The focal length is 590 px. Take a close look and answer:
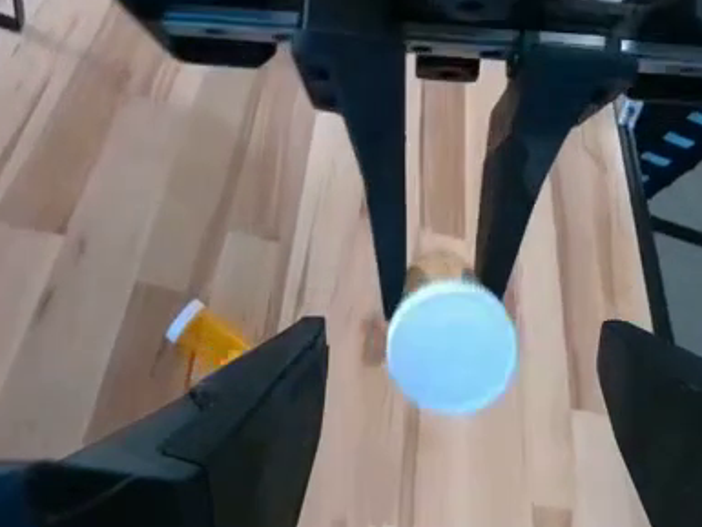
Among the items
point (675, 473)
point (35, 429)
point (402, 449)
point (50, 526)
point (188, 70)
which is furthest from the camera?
point (188, 70)

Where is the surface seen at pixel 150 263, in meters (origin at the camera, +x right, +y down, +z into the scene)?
(-0.120, 0.000, 0.374)

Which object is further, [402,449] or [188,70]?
[188,70]

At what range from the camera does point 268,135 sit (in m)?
0.444

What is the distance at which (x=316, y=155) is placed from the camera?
0.450m

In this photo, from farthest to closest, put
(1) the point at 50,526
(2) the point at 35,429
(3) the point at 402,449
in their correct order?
1. (3) the point at 402,449
2. (2) the point at 35,429
3. (1) the point at 50,526

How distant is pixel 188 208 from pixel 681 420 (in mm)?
359

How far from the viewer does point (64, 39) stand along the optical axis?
16.75 inches

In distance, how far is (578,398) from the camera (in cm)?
43.0

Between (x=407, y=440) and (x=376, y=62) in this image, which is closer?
(x=376, y=62)

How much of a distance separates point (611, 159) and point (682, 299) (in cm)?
132.9

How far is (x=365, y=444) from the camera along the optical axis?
366 mm

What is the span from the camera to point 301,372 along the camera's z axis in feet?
0.286

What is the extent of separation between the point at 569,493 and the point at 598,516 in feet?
0.088

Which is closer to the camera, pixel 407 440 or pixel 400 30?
pixel 400 30

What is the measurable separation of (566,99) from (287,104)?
0.324 meters

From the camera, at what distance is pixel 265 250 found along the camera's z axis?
0.402 meters

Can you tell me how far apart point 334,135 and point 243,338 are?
0.184m

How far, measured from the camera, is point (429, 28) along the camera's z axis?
0.167 metres

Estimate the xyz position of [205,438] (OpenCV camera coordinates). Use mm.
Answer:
(-15, 18, 65)

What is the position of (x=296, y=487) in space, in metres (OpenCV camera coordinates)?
(-0.008, 0.033, 0.089)

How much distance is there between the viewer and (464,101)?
0.534 m

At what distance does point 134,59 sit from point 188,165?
0.094 m
